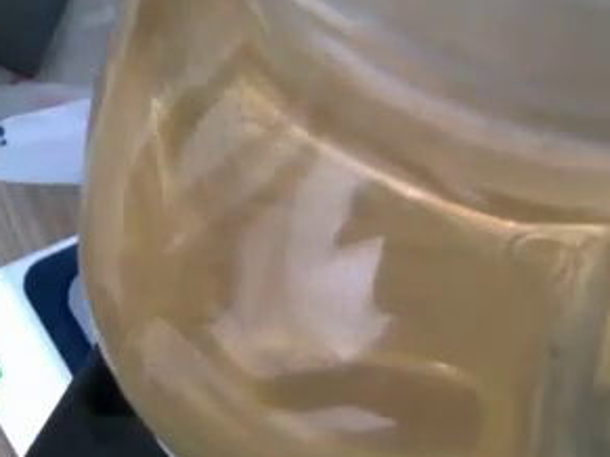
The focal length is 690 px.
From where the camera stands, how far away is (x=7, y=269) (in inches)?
9.70

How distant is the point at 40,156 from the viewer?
0.263 m

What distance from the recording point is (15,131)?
0.821 feet

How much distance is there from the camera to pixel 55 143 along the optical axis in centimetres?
26.3

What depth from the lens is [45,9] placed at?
0.304 m

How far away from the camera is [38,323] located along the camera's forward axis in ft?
0.781

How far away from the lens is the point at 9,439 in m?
0.257
